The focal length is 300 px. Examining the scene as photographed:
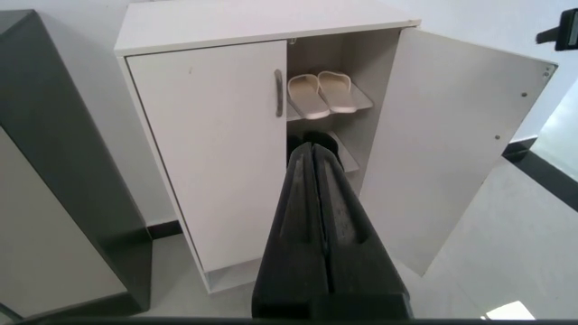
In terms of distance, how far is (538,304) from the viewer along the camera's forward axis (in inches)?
30.99
